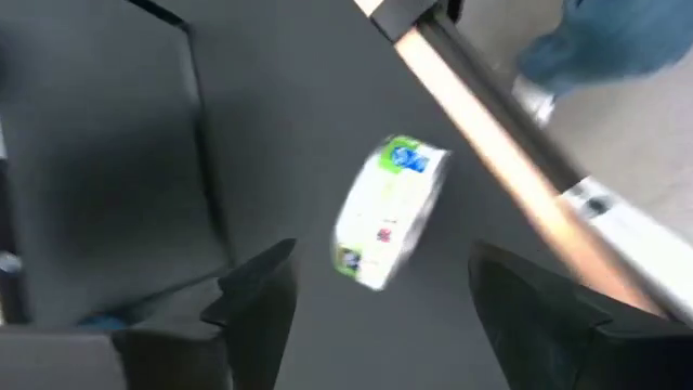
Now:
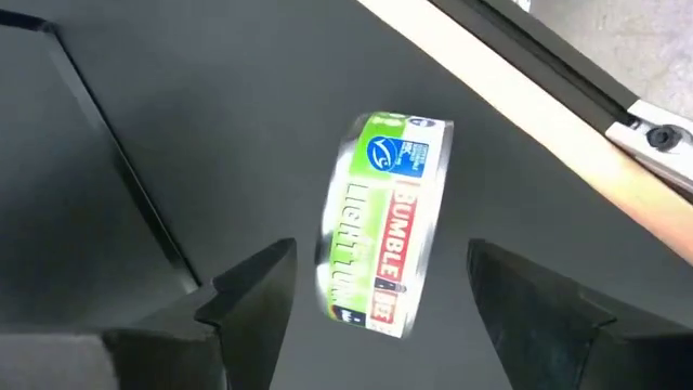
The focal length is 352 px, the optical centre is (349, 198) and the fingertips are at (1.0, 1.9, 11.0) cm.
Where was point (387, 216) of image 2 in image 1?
[395, 190]
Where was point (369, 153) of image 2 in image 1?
[391, 155]
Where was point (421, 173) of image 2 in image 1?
[421, 172]
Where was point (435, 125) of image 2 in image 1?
[438, 150]
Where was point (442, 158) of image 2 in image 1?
[437, 170]
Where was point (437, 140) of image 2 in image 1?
[437, 158]
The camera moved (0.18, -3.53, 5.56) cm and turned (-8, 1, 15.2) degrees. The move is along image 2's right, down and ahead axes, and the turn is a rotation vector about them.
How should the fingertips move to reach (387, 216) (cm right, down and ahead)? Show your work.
In image 1: (395, 190)
Lens distortion: small
Corrected for the turn = (395, 190) rotated by (8, -1, -15.2) degrees = (379, 130)
Shift in y = 130 − 216 = -86 px
Pixels from centre = 130 − 198 = -68 px
Depth = (focal length × move down − pixels from centre × move ahead) / shift = (352 × (-3.53) − (-68) × 5.56) / (-86) = (-1242.56 − (-378.08)) / (-86) = -864.48 / (-86) = 10.1 cm
Right of the camera = (x − centre x) × depth / focal length = (387 − 349) × 10.1 / 352 = 1.1 cm
Down from the camera = (y − centre y) × depth / focal length = (216 − 198) × 10.1 / 352 = 0.5 cm
From the fingertips = (right, down, depth) − fingertips = (1.1, 0.5, 10.1) − (1.0, 1.9, 11.0) = (0.1, -1.4, -0.9) cm
If I closed now, would that point be between the fingertips? maybe
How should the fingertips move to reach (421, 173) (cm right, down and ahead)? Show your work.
In image 1: (421, 172)
Lens distortion: small
Corrected for the turn = (421, 172) rotated by (8, -1, -15.2) degrees = (400, 105)
Shift in y = 105 − 173 = -68 px
Pixels from centre = 105 − 198 = -93 px
Depth = (focal length × move down − pixels from centre × move ahead) / shift = (352 × (-3.53) − (-93) × 5.56) / (-68) = (-1242.56 − (-517.08)) / (-68) = -725.48 / (-68) = 10.7 cm
Right of the camera = (x − centre x) × depth / focal length = (421 − 349) × 10.7 / 352 = 2.2 cm
Down from the camera = (y − centre y) × depth / focal length = (173 − 198) × 10.7 / 352 = -0.8 cm
From the fingertips = (right, down, depth) − fingertips = (2.2, -0.8, 10.7) − (1.0, 1.9, 11.0) = (1.2, -2.7, -0.3) cm
If I closed now, would that point be between the fingertips? no
